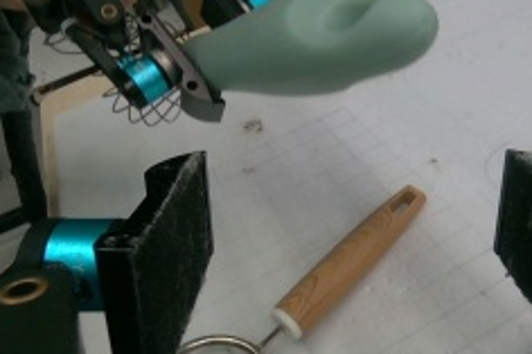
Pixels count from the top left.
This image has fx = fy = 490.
Prompt: I need the width of the wooden handle at [323, 287].
Response: Around 2 centimeters

Prompt: Which sits in front relative to the camera, the mint-green handle at [332, 37] or the wooden handle at [323, 287]?
Response: The mint-green handle

